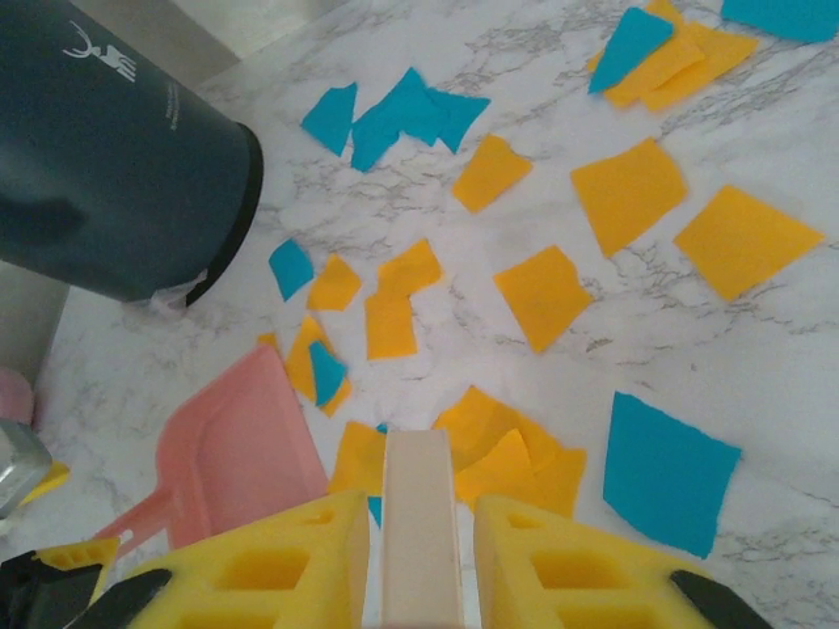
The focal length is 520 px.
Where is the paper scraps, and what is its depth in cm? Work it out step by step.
Location: (544, 295)
Opposite edges: (514, 315), (579, 278)
Span in pixels = √((579 - 514)² + (315 - 278)²) = 75 px
Actual span ≈ 4.4 cm
Distance = focal length · actual span / span in pixels = 520 · 4.4 / 75 = 30.5 cm
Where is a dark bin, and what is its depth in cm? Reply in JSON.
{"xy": [105, 157], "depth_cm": 39.7}
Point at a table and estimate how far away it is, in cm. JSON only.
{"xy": [787, 380], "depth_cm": 23.4}
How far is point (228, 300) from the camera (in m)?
0.485
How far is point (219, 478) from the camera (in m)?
0.415
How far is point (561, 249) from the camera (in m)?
0.315
